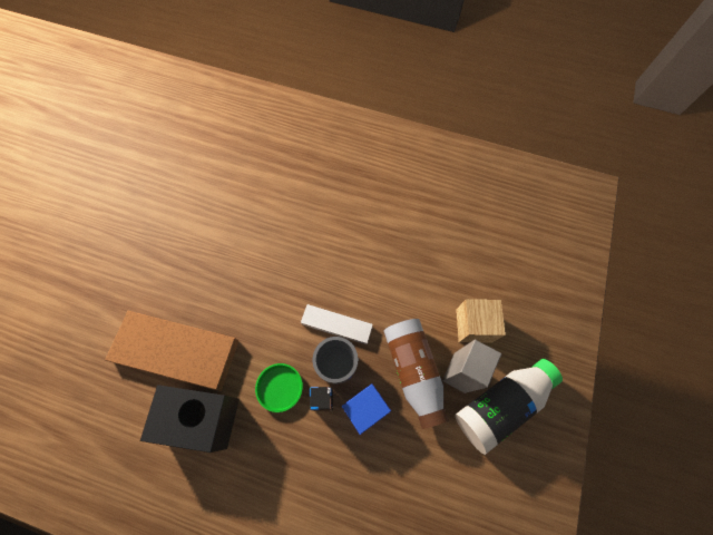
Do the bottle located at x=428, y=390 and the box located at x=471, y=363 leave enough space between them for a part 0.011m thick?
No.
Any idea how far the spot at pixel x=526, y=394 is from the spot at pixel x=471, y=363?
Approximately 0.079m.
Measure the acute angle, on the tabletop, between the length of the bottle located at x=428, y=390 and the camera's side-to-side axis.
Approximately 73 deg.
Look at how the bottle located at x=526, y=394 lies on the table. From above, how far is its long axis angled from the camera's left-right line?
Approximately 34 deg.
